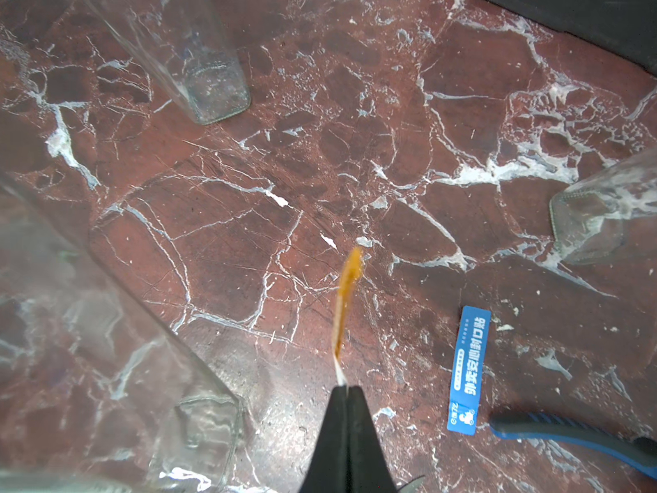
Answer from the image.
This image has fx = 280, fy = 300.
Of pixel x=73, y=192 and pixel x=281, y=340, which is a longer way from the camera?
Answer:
pixel x=73, y=192
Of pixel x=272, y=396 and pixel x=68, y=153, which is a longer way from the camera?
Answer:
pixel x=68, y=153
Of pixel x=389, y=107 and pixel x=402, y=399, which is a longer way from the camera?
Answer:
pixel x=389, y=107
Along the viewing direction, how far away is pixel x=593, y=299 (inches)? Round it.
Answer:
roughly 8 inches
